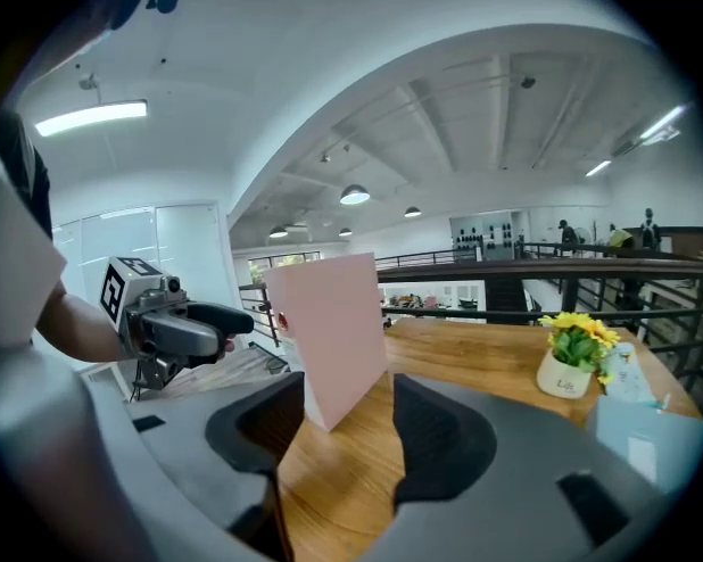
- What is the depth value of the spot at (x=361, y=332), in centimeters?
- 34.7 centimeters.
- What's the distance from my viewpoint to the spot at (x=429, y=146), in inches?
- 135.6 inches.
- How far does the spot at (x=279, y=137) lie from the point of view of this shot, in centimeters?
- 119.0 centimeters.
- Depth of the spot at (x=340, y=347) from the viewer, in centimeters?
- 29.9 centimeters.
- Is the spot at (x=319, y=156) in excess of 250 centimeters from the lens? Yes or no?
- Yes.
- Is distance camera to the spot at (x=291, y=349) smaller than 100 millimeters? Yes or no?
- No.
